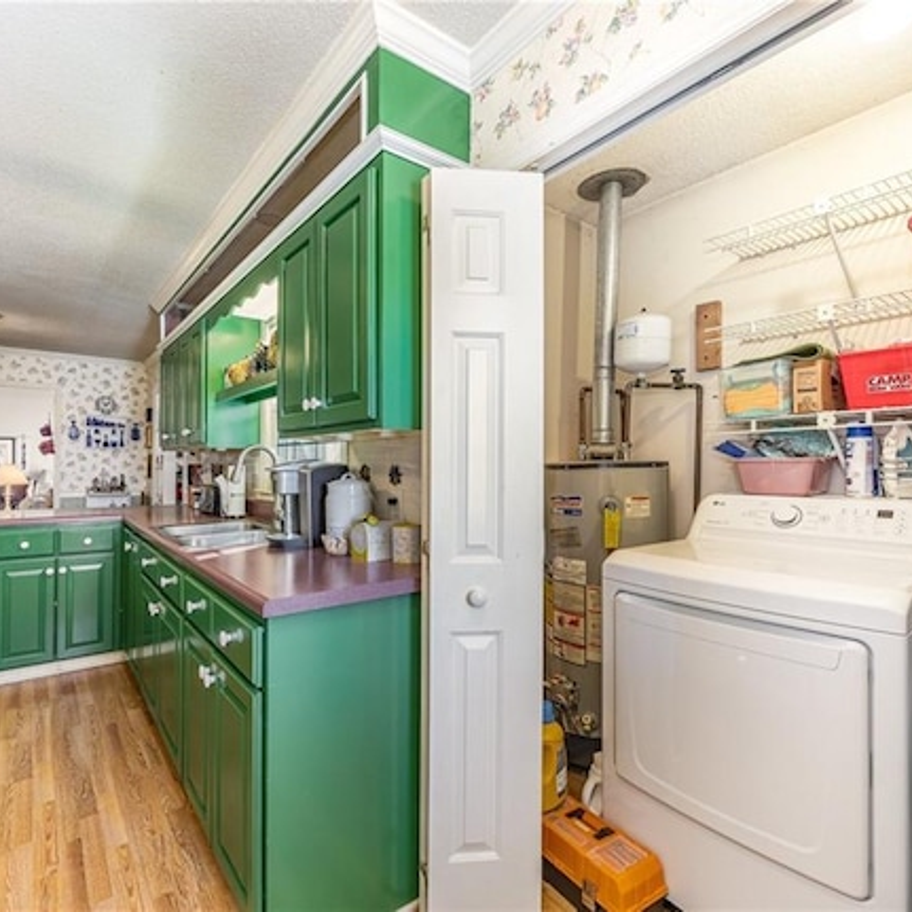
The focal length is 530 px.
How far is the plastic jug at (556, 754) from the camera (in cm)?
168.2
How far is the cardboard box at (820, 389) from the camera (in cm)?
170.1
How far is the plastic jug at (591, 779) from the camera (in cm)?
171.9
